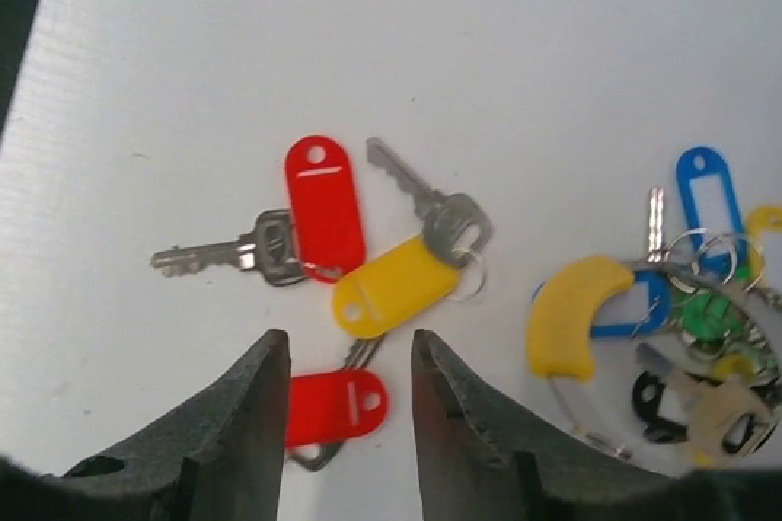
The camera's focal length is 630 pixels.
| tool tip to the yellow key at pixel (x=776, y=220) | 19.5 cm. |
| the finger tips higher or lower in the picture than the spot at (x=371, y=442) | Higher. |
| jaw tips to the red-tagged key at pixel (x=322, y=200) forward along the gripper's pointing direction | 6.6 cm. |
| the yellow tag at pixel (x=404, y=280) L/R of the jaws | Right. |
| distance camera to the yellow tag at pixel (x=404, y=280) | 20.7 cm. |
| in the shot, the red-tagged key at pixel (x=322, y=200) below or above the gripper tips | Above. |
